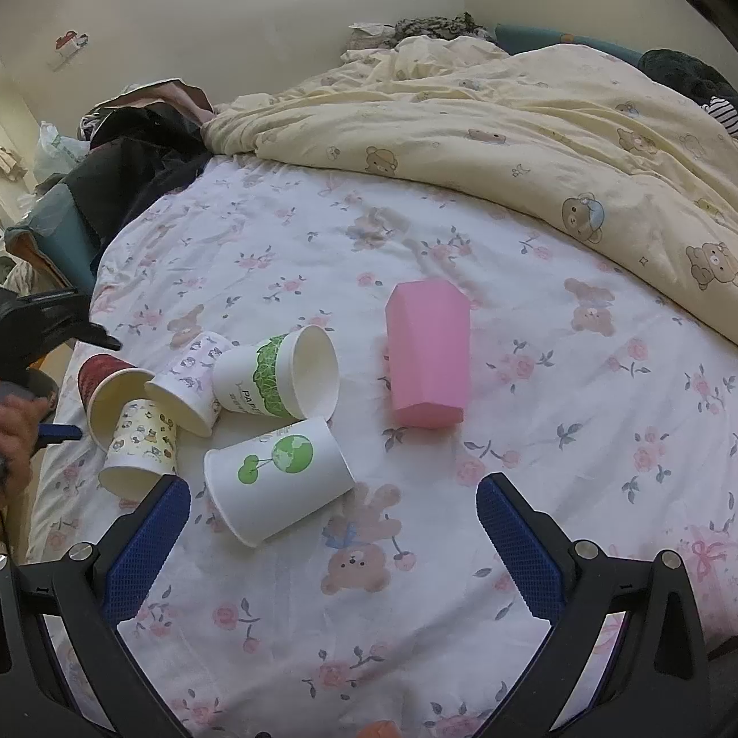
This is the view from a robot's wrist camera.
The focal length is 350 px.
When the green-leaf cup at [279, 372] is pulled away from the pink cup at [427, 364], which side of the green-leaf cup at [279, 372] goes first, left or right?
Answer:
Left
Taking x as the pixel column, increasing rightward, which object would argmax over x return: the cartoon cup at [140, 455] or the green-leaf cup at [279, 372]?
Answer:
The green-leaf cup
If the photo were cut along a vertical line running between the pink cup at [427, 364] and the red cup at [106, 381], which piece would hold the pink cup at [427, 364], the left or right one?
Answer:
Right
